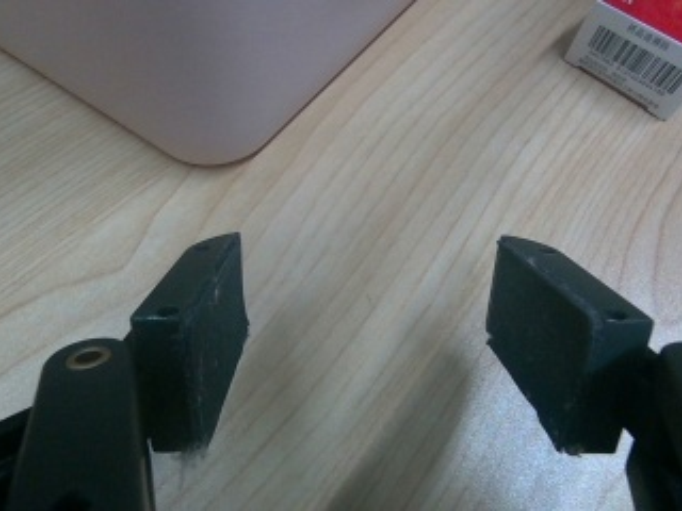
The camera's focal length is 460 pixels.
Depth check: which is nearer the camera, the surface at (201,273) or the surface at (263,30)?
a) the surface at (263,30) b) the surface at (201,273)
b)
whats closer to the camera the surface at (504,345) or the surface at (380,233)
a) the surface at (380,233) b) the surface at (504,345)
b)
What's the as-the-crow-flies distance from the surface at (380,233) to the surface at (201,273)?
a) 0.034m b) 0.063m c) 0.117m
b)
need distance the surface at (263,30) to the surface at (73,333)
a) 0.087m b) 0.050m
a)
how far apart the surface at (252,365) and the surface at (595,69)
a) 0.299m b) 0.150m
b)
Is distance camera to the surface at (595,69) smaller than 0.4m?
a) Yes b) No
a)
